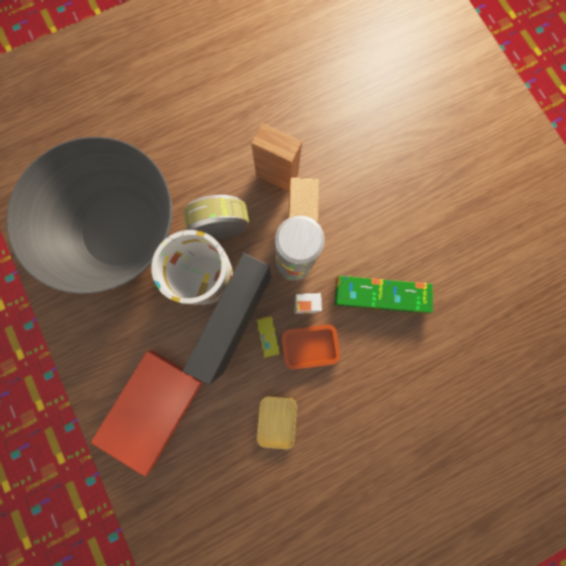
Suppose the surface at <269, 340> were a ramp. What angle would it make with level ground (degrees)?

0°

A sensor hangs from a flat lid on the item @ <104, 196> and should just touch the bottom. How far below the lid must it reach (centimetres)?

7 centimeters

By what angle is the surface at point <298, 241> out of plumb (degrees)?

90°

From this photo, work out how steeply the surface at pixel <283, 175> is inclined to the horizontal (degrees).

90°

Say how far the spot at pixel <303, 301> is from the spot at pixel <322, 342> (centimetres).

9 centimeters

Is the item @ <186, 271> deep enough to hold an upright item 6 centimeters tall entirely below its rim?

yep

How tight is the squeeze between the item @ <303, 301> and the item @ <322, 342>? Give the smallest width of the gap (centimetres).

2 centimeters

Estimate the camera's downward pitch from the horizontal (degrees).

82°

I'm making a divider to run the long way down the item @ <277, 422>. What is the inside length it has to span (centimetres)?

6 centimeters

